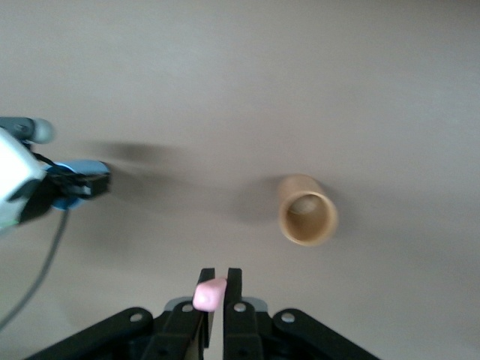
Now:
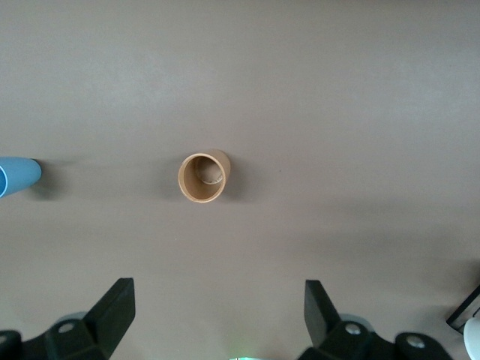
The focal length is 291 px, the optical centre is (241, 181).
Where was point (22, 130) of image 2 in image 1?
[94, 130]
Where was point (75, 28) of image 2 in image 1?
[169, 22]
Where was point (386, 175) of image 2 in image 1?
out of view
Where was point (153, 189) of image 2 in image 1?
[229, 210]
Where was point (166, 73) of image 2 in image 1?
[264, 85]
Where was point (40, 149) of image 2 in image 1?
[111, 152]
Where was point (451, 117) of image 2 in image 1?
out of view
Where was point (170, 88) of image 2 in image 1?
[267, 103]
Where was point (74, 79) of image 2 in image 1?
[159, 80]
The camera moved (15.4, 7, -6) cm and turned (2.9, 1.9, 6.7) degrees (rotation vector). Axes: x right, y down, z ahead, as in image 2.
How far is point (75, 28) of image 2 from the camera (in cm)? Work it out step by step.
Match in image 1: (169, 22)
Lens distortion: small
Corrected for the turn = (169, 22) rotated by (-2.9, -1.9, -6.7) degrees = (144, 49)
Shift in x = 144 - 75 = 69 px
Pixels from centre = 144 - 241 = -97 px
Depth = (focal length × move right - pixels from centre × move ahead) / shift = (291 × 15.4 - (-97) × (-6)) / 69 = (4481.4 - 582) / 69 = 3899.4 / 69 = 56.5 cm
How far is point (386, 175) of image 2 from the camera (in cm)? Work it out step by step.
Match in image 1: out of view, so can't triangulate
Depth ≈ 59.4 cm
